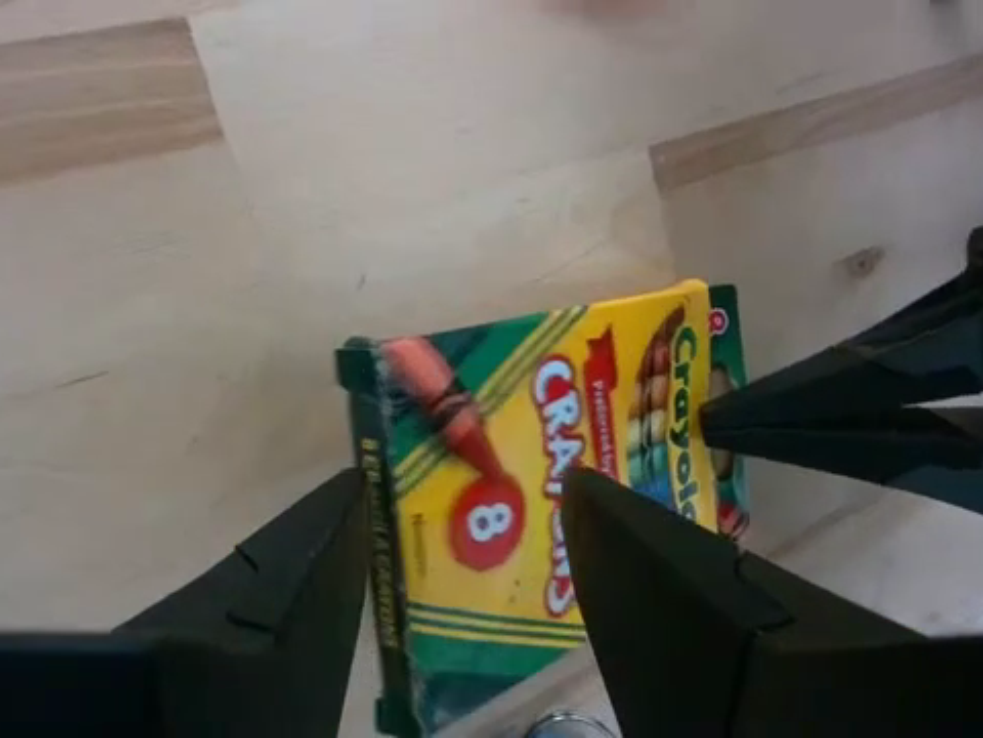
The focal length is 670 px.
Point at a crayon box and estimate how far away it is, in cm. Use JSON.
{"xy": [494, 402], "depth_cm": 12.3}
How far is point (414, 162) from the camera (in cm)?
13.6
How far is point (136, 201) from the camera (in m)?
0.117
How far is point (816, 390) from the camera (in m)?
0.150
